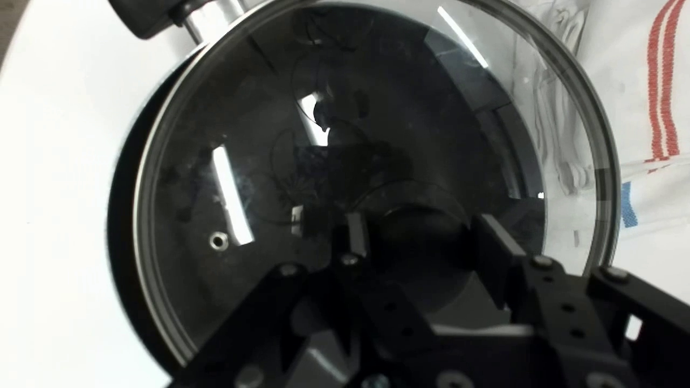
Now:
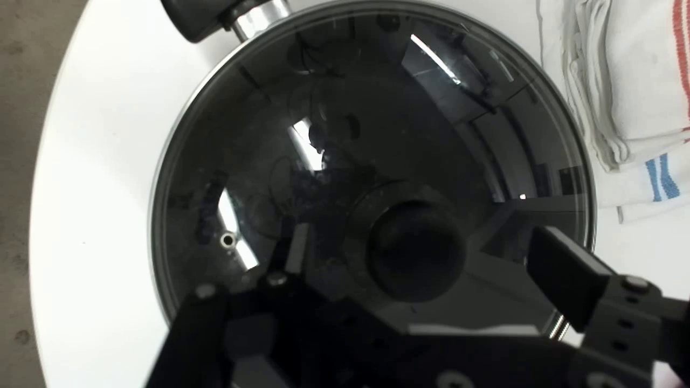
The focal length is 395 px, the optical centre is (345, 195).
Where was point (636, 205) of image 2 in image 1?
hidden
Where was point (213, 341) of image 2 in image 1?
on the gripper
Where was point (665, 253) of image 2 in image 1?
hidden
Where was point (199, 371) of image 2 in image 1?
on the gripper
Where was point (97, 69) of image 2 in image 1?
[53, 48]
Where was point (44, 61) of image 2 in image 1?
hidden
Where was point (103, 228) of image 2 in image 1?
[52, 209]
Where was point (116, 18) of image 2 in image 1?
out of view
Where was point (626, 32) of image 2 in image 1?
[597, 57]
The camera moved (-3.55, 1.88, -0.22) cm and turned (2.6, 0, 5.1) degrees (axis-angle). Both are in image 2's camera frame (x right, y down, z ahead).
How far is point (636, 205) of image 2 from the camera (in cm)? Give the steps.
Match in image 1: hidden, so can't triangulate
Estimated depth ≈ 35.9 cm
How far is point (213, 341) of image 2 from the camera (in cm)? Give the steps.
Match in image 1: it moves with the camera, so can't triangulate
Estimated depth ≈ 9.0 cm
